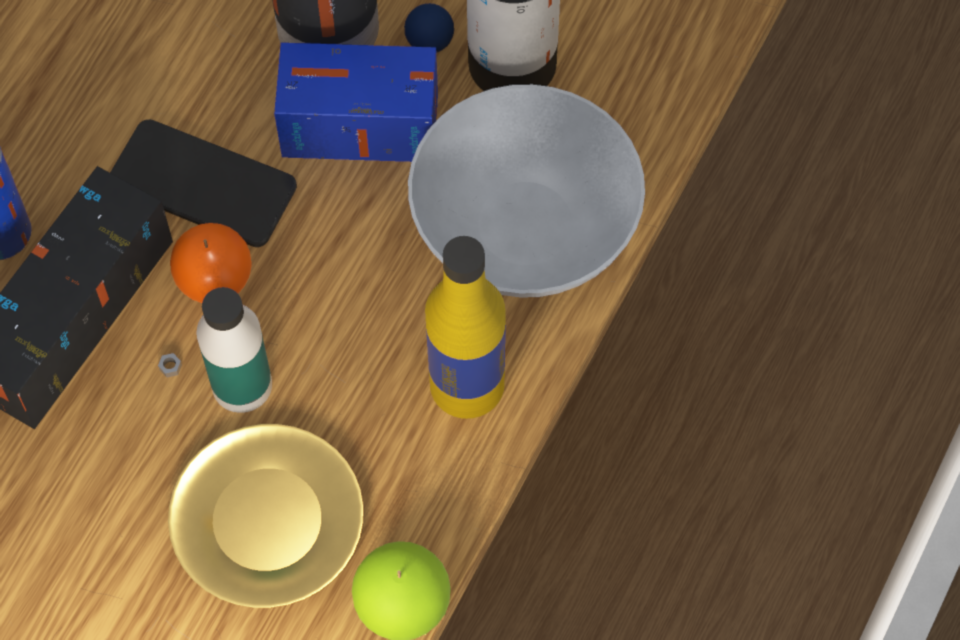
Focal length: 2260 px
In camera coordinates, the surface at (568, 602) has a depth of 243 cm.
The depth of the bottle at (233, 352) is 170 cm.
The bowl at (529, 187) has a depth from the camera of 188 cm.
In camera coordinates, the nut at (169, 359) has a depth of 181 cm.
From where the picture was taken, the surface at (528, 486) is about 248 cm away.
